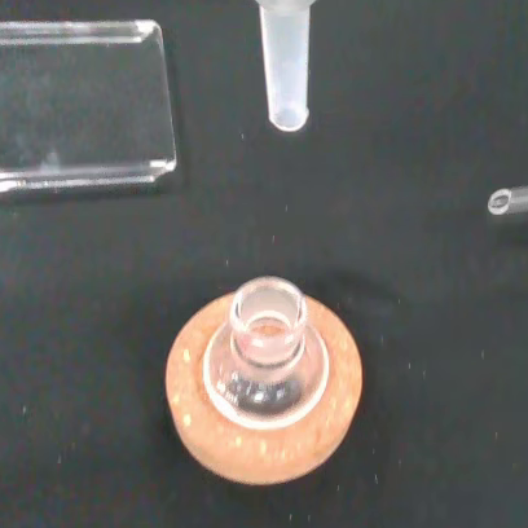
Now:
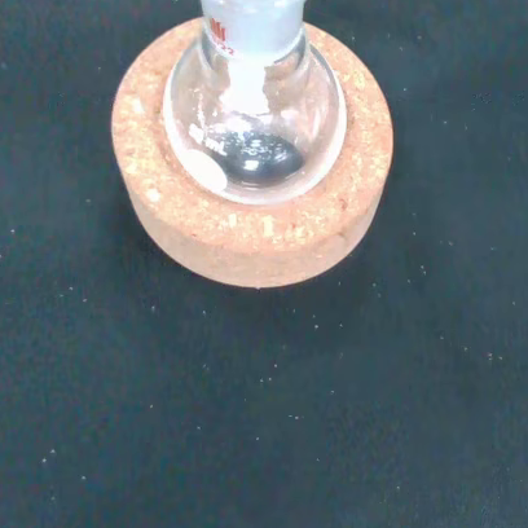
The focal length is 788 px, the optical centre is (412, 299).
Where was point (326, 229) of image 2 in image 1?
[304, 452]
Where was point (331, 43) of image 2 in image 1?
[327, 317]
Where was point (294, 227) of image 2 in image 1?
[281, 449]
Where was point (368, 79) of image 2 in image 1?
[349, 343]
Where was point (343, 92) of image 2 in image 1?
[329, 355]
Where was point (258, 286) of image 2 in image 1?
[252, 483]
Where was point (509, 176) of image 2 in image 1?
[452, 411]
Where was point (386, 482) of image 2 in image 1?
out of view
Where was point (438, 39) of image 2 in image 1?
[412, 302]
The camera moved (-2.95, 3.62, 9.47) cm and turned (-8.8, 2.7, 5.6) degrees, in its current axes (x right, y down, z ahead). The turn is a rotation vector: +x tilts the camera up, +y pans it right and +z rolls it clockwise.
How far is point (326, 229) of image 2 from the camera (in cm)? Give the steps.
In image 1: (304, 452)
Lens distortion: small
Corrected for the turn = (304, 452) rotated by (8.8, -2.7, -5.6) degrees = (278, 341)
Parallax in y = 341 − 229 = 112 px
Pixels from centre = 341 − 299 = 42 px
Depth = (focal length × move down − pixels from centre × move ahead) ÷ parallax = (788 × 3.62 − 42 × 9.47) ÷ 112 = (2852.56 − 397.74) ÷ 112 = 2454.82 ÷ 112 = 21.9 cm
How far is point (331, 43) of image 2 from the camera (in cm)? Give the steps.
In image 1: (327, 317)
Lens distortion: small
Corrected for the turn = (327, 317) rotated by (8.8, -2.7, -5.6) degrees = (285, 205)
Parallax in y = 205 − 43 = 162 px
Pixels from centre = 205 − 299 = -94 px
Depth = (focal length × move down − pixels from centre × move ahead) ÷ parallax = (788 × 3.62 − (-94) × 9.47) ÷ 162 = (2852.56 − (-890.18)) ÷ 162 = 3742.74 ÷ 162 = 23.1 cm
